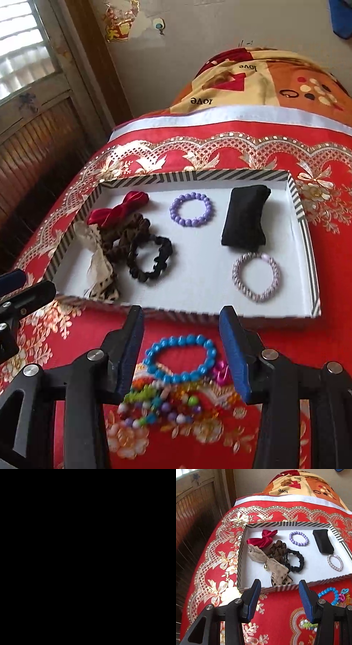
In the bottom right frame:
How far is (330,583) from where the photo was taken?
0.212 meters

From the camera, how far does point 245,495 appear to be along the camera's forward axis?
732 millimetres

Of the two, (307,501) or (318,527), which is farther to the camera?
(307,501)

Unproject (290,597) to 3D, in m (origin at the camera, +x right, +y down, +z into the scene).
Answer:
(0.056, 0.091, 0.206)

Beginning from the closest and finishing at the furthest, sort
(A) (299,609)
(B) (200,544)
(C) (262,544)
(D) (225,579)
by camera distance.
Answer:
(A) (299,609), (D) (225,579), (C) (262,544), (B) (200,544)

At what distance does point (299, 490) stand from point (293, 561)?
43.2 cm

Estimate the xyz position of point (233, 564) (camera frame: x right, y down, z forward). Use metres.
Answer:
(-0.087, 0.020, 0.278)

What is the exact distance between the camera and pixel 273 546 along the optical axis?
0.276 meters

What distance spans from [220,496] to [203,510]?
20.9 cm

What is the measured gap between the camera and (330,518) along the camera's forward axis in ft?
1.280

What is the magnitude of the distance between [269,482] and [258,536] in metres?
0.585

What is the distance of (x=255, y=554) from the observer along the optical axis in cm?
25.0

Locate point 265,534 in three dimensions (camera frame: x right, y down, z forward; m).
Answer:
(0.004, -0.072, 0.323)

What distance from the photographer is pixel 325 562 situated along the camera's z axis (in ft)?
0.826

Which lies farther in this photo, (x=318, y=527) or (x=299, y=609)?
(x=318, y=527)

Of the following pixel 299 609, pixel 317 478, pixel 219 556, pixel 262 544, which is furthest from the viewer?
pixel 317 478

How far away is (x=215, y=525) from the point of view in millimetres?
585

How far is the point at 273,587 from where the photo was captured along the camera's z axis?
18.6cm

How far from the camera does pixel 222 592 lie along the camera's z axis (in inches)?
8.92

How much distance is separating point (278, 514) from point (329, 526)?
22.1 centimetres

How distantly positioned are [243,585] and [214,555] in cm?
15.7

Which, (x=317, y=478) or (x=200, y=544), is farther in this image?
(x=317, y=478)

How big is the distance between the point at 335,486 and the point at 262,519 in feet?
2.419
